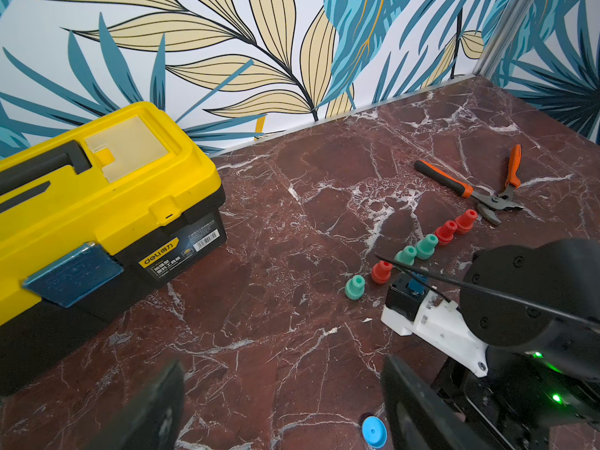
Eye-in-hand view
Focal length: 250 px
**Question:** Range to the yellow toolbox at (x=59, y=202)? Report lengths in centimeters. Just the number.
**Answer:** 23.7

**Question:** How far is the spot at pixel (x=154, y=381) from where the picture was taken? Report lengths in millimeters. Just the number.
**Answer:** 77

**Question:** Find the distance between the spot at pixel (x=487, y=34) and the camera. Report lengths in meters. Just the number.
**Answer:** 0.705

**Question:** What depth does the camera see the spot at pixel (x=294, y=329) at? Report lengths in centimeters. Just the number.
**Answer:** 35.3

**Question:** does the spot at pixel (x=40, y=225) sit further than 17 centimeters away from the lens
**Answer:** yes

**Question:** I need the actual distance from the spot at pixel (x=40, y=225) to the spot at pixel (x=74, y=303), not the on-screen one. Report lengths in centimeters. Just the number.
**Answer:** 8.8

